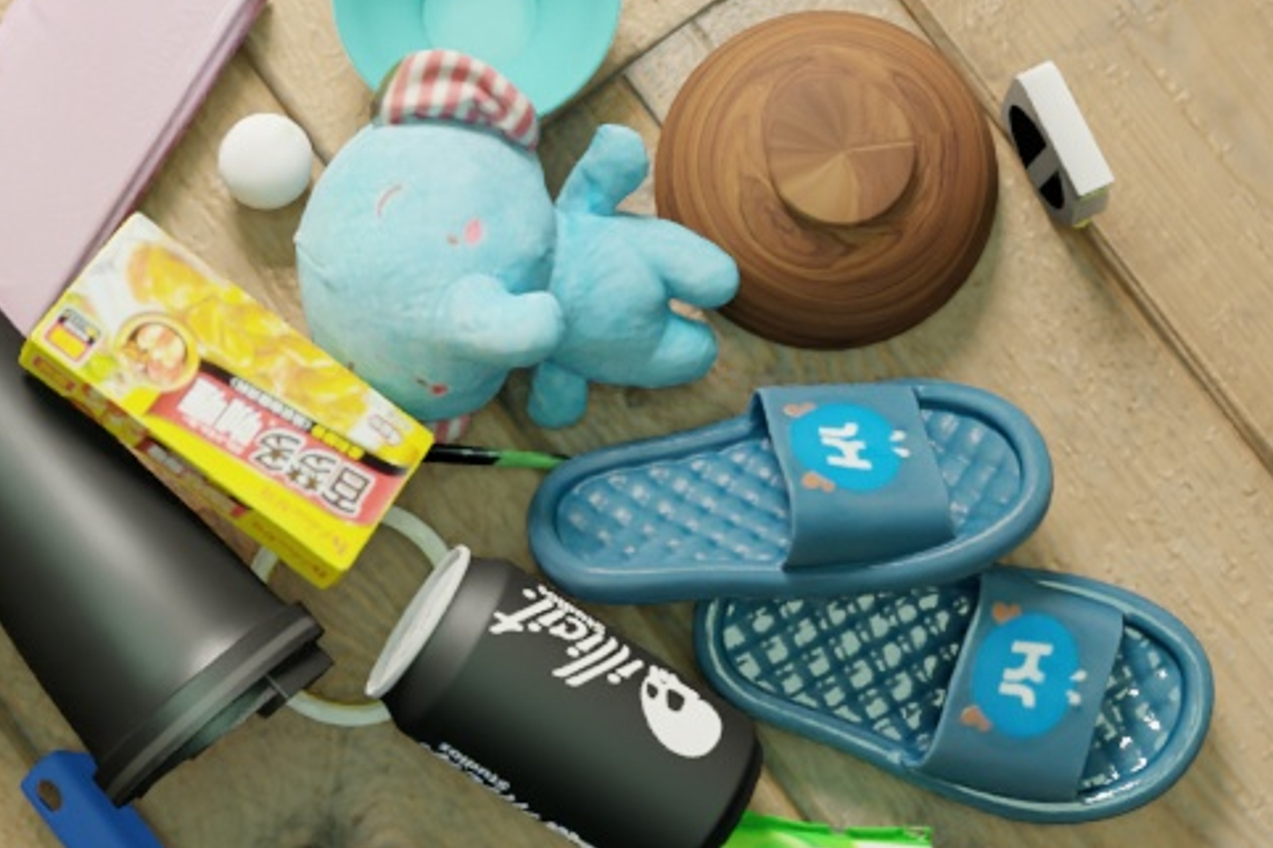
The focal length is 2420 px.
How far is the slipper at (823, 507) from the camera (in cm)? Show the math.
Edge pixels: (531, 504), (1052, 477)
True size parallel to the image plane ≈ 21.2 cm
Size in the image = sqrt((1052 - 531)^2 + (504 - 477)^2) = 522 px
Depth = focal length * true size / size in the image = 2420 * 21.2 / 522 = 98.3 cm
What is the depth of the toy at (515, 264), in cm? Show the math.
Edge pixels: (295, 264), (736, 264)
True size parallel to the image plane ≈ 17.9 cm
Size in the image = 736 - 295 = 441 px
Depth = focal length * true size / size in the image = 2420 * 17.9 / 441 = 98.2 cm
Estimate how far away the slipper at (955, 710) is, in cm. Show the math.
Edge pixels: (711, 687), (1214, 687)
True size parallel to the image plane ≈ 20.5 cm
Size in the image = 1214 - 711 = 503 px
Depth = focal length * true size / size in the image = 2420 * 20.5 / 503 = 98.6 cm
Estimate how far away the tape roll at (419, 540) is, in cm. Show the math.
Edge pixels: (386, 513), (386, 722)
True size parallel to the image plane ≈ 8.7 cm
Size in the image = 722 - 513 = 209 px
Depth = focal length * true size / size in the image = 2420 * 8.7 / 209 = 100.7 cm
